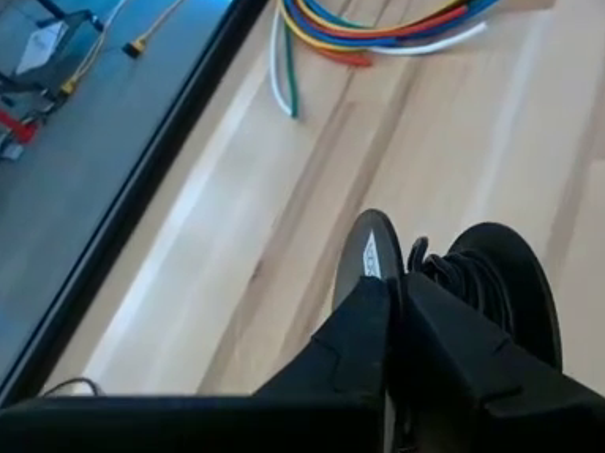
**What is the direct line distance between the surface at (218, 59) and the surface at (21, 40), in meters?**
Straight line: 3.599 meters.

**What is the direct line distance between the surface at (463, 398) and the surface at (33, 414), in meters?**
Straight line: 0.046 meters.

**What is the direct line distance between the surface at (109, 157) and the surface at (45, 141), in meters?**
Straight line: 0.701 meters.

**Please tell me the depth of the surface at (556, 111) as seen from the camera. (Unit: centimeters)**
26.5 centimeters, roughly.

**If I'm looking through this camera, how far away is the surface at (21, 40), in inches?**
Close to 134.6 inches.

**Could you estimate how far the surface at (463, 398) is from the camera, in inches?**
Around 2.4 inches.

